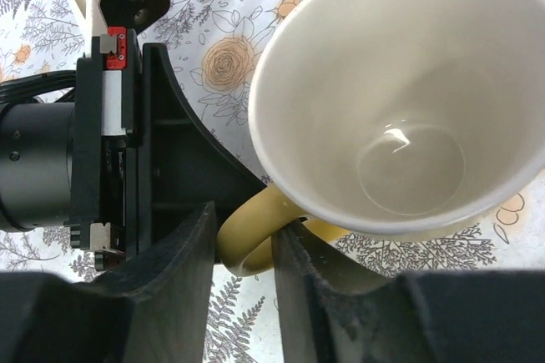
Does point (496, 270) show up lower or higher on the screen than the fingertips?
lower
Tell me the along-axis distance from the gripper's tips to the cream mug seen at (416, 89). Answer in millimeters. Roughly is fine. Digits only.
38
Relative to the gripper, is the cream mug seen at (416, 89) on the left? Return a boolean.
false
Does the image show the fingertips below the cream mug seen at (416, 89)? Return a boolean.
true
